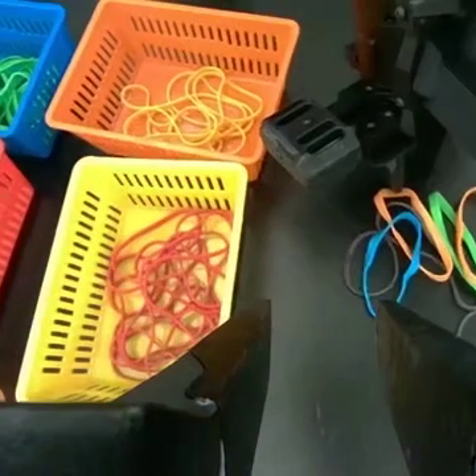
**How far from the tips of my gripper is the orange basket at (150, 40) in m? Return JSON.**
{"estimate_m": 0.315}

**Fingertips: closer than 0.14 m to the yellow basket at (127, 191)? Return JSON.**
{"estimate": false}

